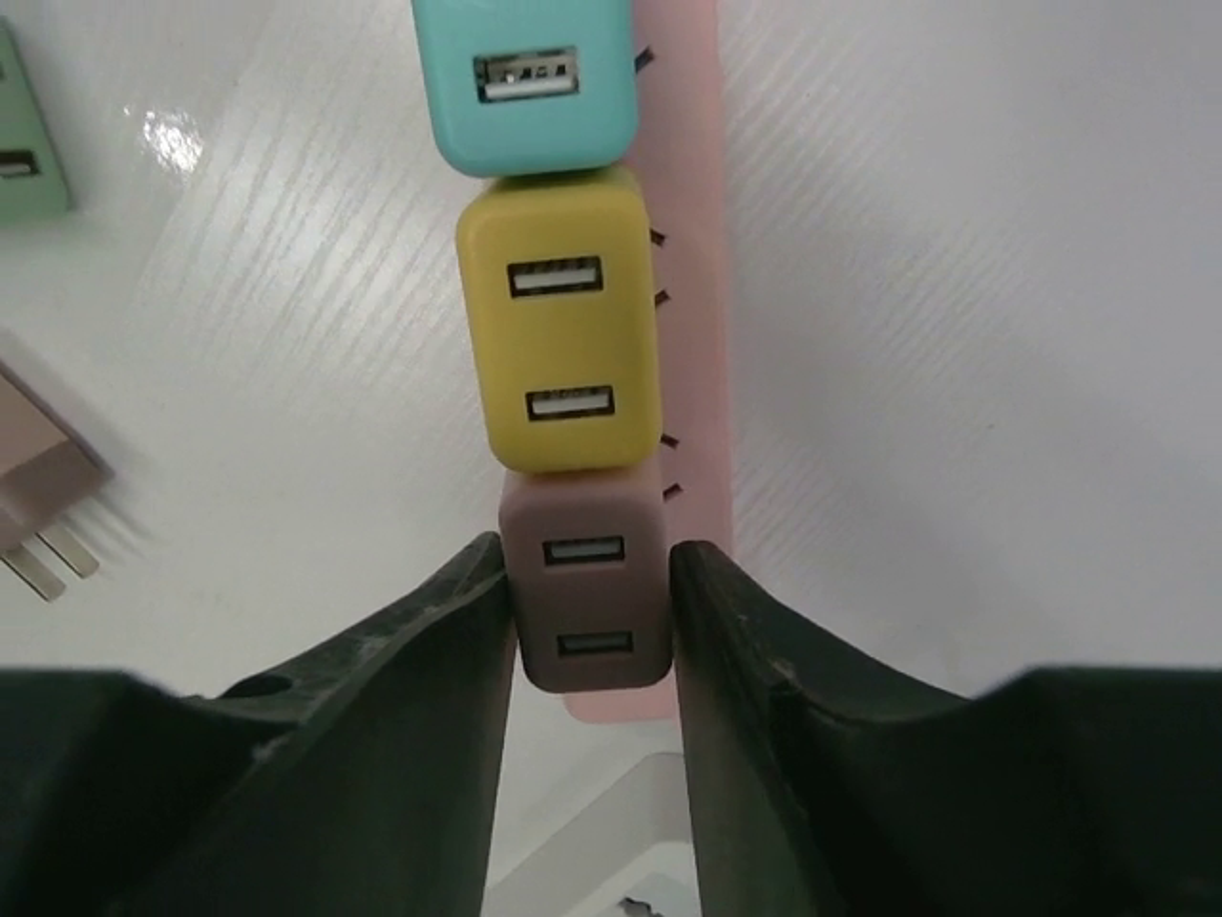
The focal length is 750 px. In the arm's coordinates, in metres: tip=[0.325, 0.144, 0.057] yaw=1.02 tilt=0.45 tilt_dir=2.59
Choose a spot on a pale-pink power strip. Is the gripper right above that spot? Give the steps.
Pale-pink power strip: at (676, 157)
Going straight down, the gripper lands at: (593, 546)
Gap right in the picture ≈ 0.015 m
Gap up in the picture ≈ 0.071 m
Picture right, in the arm's axes = (cos(yaw), sin(yaw)) = (cos(1.02), sin(1.02)) = (0.523, 0.852)
Picture up, in the arm's axes = (-sin(yaw), cos(yaw)) = (-0.852, 0.523)
Move = gap right × picture right + gap up × picture up = 0.015 × (0.523, 0.852) + 0.071 × (-0.852, 0.523) = (-0.053, 0.050) m
Goal = tip + move = (0.325, 0.144) + (-0.053, 0.050) = (0.272, 0.194) m
Distance to move = √((-0.053)² + 0.050²) = 0.073 m
Lined up (within 0.02 m)? 0.073 ≥ 0.02, so no
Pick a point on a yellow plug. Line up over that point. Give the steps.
Yellow plug: at (554, 249)
Going straight down, the gripper lands at: (593, 546)
Gap right in the picture ≈ -0.004 m
Gap up in the picture ≈ 0.062 m
Picture right, in the arm's axes = (cos(yaw), sin(yaw)) = (cos(1.02), sin(1.02)) = (0.523, 0.852)
Picture up, in the arm's axes = (-sin(yaw), cos(yaw)) = (-0.852, 0.523)
Move = gap right × picture right + gap up × picture up = -0.004 × (0.523, 0.852) + 0.062 × (-0.852, 0.523) = (-0.055, 0.029) m
Goal = tip + move = (0.325, 0.144) + (-0.055, 0.029) = (0.270, 0.173) m
Distance to move = √((-0.055)² + 0.029²) = 0.062 m
Lined up already (within 0.02 m)? 0.062 ≥ 0.02, so no
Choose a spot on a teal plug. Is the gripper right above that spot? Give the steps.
Teal plug: at (527, 77)
Going straight down, the gripper lands at: (593, 546)
Gap right in the picture ≈ -0.007 m
Gap up in the picture ≈ 0.082 m
Picture right, in the arm's axes = (cos(yaw), sin(yaw)) = (cos(1.02), sin(1.02)) = (0.523, 0.852)
Picture up, in the arm's axes = (-sin(yaw), cos(yaw)) = (-0.852, 0.523)
Move = gap right × picture right + gap up × picture up = -0.007 × (0.523, 0.852) + 0.082 × (-0.852, 0.523) = (-0.074, 0.037) m
Goal = tip + move = (0.325, 0.144) + (-0.074, 0.037) = (0.251, 0.181) m
Distance to move = √((-0.074)² + 0.037²) = 0.083 m
Lined up (within 0.02 m)? 0.083 ≥ 0.02, so no
